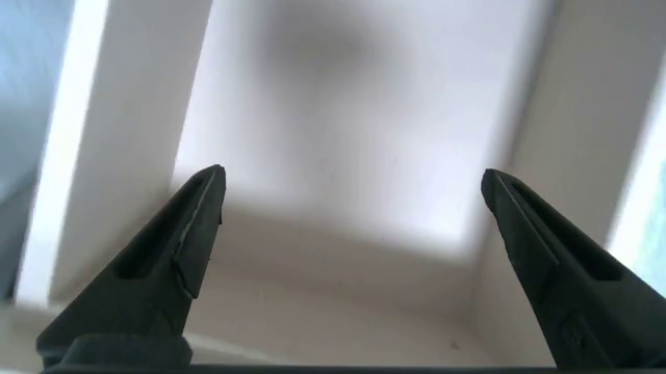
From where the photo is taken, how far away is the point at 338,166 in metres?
0.35

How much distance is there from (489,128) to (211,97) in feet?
0.89

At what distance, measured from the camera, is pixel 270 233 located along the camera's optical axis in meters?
0.35

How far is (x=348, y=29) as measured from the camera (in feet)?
1.02

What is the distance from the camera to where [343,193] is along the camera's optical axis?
13.82 inches

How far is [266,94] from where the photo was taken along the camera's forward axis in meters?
0.33

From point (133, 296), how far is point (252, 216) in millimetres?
283

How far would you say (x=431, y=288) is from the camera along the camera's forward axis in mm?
361

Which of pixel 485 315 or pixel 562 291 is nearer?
pixel 562 291

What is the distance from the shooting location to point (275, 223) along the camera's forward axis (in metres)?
0.35

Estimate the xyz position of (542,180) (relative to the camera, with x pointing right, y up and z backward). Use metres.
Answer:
(0.167, 0.004, -0.267)

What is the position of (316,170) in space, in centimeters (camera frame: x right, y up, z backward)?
(-1.5, 1.5, -34.9)

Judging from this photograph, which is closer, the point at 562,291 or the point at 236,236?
the point at 562,291

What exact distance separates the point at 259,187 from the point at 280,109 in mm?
82

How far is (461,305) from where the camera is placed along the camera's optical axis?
358 millimetres

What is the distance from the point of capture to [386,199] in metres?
0.35

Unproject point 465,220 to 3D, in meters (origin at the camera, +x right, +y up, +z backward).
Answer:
(0.137, -0.036, -0.346)

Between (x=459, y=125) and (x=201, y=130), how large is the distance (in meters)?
0.25

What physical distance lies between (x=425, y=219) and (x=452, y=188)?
4.2cm

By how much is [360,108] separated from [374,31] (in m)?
0.07

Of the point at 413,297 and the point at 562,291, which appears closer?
the point at 562,291
